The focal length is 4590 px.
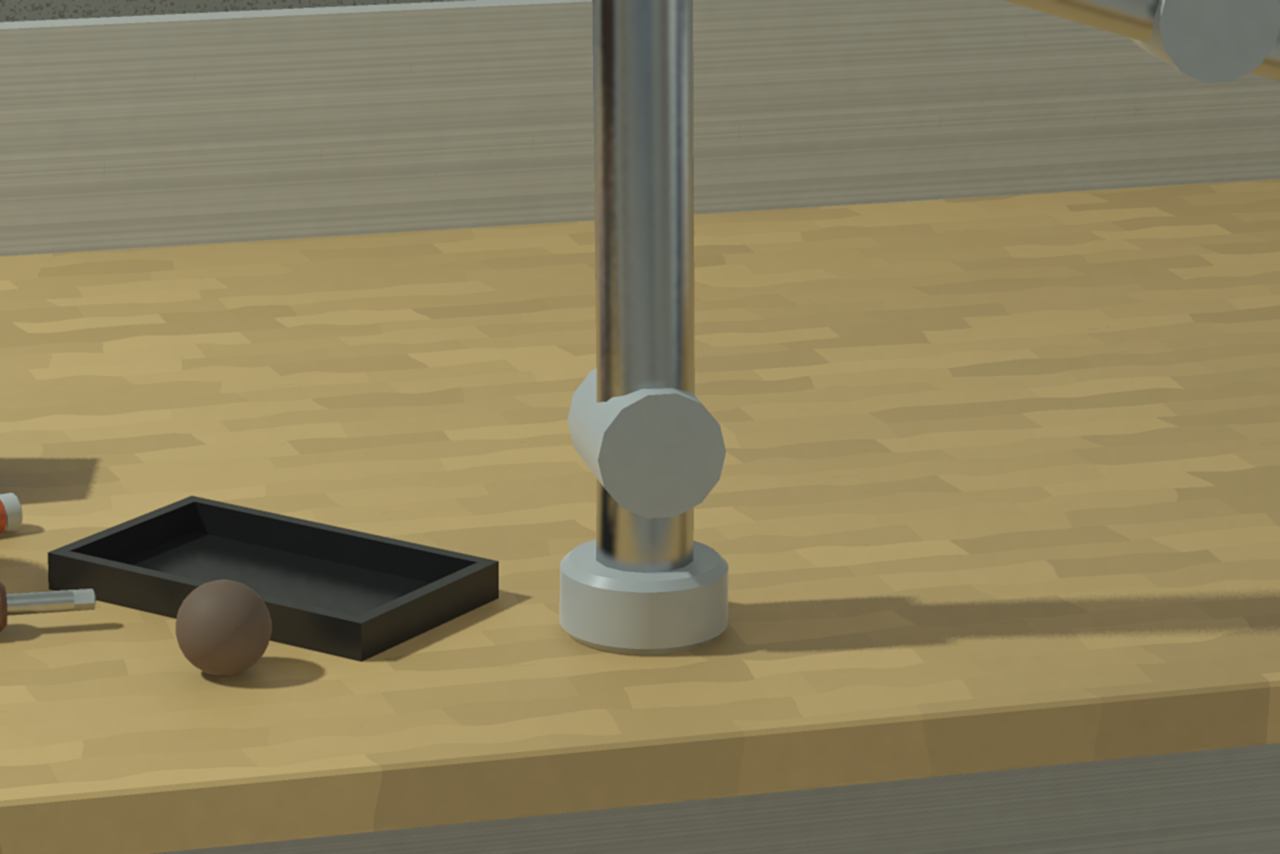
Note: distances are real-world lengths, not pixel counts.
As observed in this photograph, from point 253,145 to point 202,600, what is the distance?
805mm

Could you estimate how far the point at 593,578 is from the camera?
2083 millimetres

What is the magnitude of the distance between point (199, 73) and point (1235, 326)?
0.64 m

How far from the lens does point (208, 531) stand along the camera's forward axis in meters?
2.24

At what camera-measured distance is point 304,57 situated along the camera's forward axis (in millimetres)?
2792

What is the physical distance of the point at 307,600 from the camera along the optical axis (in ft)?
7.04

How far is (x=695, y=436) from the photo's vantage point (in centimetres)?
206.4

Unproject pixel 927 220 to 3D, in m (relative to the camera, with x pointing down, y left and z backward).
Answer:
(-0.130, -0.181, -2.885)

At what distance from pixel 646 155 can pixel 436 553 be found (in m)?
0.24

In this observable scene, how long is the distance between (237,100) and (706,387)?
0.43 metres

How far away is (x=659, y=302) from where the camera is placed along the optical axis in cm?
205.2

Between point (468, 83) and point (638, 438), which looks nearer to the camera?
point (638, 438)

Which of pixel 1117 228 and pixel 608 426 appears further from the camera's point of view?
pixel 1117 228

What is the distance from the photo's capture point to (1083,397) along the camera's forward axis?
250.1cm

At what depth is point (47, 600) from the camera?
210.1 cm

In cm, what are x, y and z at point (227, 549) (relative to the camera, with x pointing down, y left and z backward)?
(5.9, 19.9, -221.7)

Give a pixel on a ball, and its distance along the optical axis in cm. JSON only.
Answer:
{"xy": [223, 627], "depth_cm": 202.7}

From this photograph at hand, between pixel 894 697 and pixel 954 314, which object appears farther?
pixel 954 314
